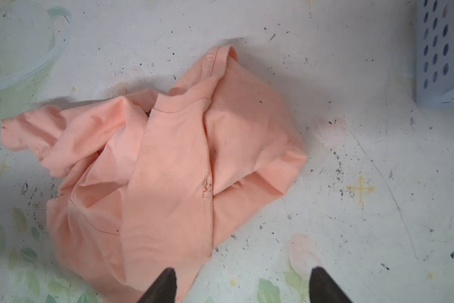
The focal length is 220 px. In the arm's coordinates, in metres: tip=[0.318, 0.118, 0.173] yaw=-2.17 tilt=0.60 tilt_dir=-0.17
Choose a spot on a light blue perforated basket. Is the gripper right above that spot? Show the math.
Light blue perforated basket: pixel (449, 85)
Going straight down, the gripper lands at: (279, 211)
Offset right in the image ≈ 0.133 m
Offset up in the image ≈ 0.102 m
Image right, in the arm's axes = (cos(yaw), sin(yaw)) = (cos(-2.17), sin(-2.17)) = (-0.564, -0.826)
Image up, in the arm's axes = (-sin(yaw), cos(yaw)) = (0.826, -0.564)
Move = offset right · image right + offset up · image up = 0.133 · (-0.564, -0.826) + 0.102 · (0.826, -0.564) = (0.009, -0.167) m
Goal = tip + move = (0.318, 0.118) + (0.009, -0.167) = (0.327, -0.049) m
Length of the move = √(0.009² + (-0.167)²) = 0.167 m
Lined up (within 0.02 m)? 0.167 ≥ 0.02, so no
